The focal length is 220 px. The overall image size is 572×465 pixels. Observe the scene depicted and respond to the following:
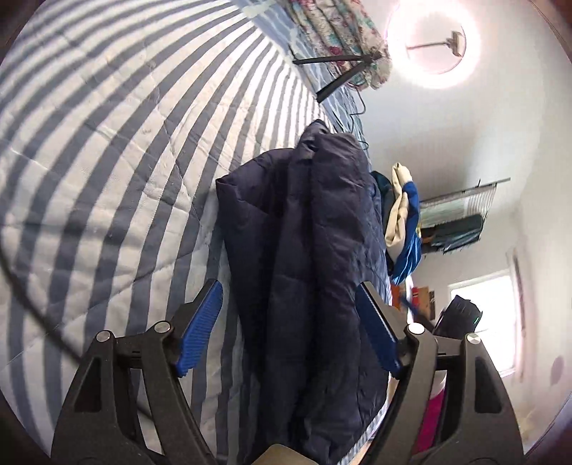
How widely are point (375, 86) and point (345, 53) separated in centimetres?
22.7

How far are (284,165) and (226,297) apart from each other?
0.13 metres

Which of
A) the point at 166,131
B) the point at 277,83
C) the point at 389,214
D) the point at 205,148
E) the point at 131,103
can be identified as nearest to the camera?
the point at 131,103

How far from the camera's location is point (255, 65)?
9.40 inches

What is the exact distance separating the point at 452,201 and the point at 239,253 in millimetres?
2360

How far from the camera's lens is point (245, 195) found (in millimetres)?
157

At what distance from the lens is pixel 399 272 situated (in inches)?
21.30

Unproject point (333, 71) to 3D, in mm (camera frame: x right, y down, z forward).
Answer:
(222, -739, 844)

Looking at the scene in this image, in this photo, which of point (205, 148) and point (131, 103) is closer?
point (131, 103)

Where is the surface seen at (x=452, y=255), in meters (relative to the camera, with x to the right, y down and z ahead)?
(2.597, 0.449, 2.736)

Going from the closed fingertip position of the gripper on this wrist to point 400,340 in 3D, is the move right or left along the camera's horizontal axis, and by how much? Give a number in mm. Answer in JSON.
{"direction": "right", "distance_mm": 44}

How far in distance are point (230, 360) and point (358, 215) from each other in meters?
0.14

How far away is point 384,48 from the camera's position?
0.33 meters

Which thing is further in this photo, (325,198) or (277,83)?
(277,83)

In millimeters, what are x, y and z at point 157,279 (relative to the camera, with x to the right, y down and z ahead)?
(-68, 28, 99)

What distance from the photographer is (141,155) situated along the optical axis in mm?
102

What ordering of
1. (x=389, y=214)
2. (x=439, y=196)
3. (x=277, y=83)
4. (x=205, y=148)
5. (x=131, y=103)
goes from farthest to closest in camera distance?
(x=439, y=196), (x=389, y=214), (x=277, y=83), (x=205, y=148), (x=131, y=103)

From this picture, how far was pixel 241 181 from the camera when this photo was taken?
15.7 cm

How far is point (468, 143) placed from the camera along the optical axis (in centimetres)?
145.1

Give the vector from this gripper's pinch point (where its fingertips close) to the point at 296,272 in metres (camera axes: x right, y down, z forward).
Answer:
(0.006, -0.004, 0.015)

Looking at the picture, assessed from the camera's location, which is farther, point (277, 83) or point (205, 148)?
point (277, 83)

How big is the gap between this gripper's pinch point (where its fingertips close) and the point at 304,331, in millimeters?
38

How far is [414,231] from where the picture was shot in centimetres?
50.7

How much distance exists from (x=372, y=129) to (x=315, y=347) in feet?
5.98

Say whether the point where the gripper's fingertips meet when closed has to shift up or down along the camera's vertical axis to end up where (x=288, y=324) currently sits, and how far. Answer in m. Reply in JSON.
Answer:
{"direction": "down", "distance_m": 0.029}

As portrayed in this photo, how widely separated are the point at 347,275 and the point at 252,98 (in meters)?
0.21

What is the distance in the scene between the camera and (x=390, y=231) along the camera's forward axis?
50.5 cm
